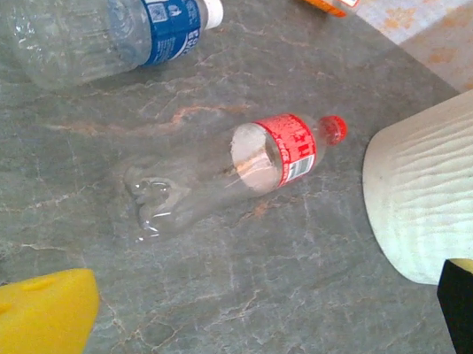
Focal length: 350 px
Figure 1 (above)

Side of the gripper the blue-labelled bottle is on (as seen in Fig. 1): left
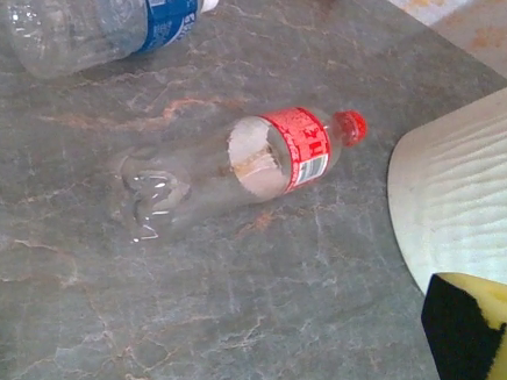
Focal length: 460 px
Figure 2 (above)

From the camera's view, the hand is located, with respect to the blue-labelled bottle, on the right.
